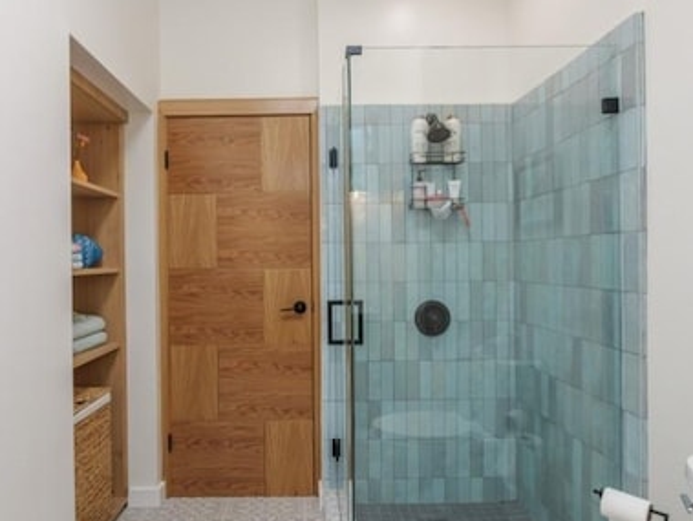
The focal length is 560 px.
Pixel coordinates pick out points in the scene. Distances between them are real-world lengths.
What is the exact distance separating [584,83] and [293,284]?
152cm

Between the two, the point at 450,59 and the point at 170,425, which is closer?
the point at 450,59

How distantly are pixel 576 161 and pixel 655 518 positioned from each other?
44.9 inches

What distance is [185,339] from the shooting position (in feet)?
8.97

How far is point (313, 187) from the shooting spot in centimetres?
275

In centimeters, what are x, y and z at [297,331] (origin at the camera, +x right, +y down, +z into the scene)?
(-26, 36, 277)

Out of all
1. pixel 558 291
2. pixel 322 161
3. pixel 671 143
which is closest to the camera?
pixel 671 143

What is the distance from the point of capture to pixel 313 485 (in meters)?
2.78

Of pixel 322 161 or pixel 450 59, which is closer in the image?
pixel 450 59

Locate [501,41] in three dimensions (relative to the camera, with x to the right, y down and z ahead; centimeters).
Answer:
(73, -104, 271)

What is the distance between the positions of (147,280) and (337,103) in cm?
124

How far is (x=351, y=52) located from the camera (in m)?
2.14

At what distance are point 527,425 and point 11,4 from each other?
2.18 meters

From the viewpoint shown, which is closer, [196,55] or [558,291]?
[558,291]

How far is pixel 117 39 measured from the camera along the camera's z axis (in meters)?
2.11

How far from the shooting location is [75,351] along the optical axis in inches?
85.1

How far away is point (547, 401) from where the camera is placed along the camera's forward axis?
84.6 inches

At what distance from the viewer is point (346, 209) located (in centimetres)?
229

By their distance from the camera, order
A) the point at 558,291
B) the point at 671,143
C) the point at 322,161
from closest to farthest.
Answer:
the point at 671,143 < the point at 558,291 < the point at 322,161

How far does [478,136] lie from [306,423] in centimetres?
159

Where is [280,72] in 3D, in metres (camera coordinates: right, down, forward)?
(-0.34, -0.94, 2.76)

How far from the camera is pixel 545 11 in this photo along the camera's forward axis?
90.8 inches

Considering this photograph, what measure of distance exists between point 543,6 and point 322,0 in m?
0.98
